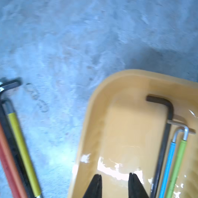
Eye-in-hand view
How far forward of the tool tip is the green hex key at <176, 172>, along the tool axis? 62 millimetres more.
How far left/right must the TCP travel to sit in line with the green hex key at <176, 172>? Just about 93 millimetres to the right.
